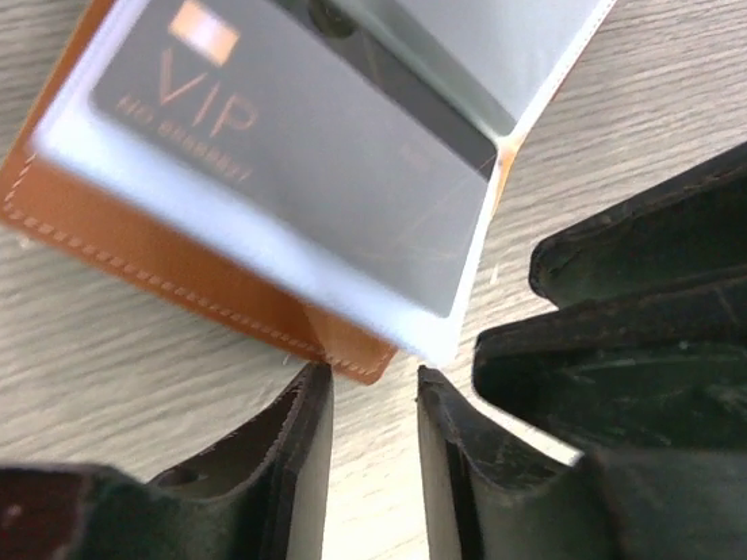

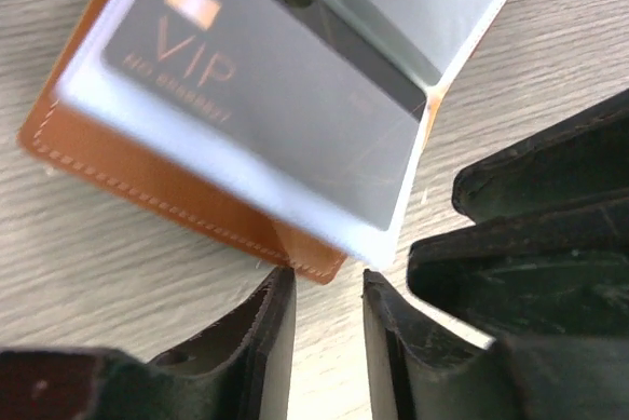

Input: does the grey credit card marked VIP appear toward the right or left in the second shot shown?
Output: left
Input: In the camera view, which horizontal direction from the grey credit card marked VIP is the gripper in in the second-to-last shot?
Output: right
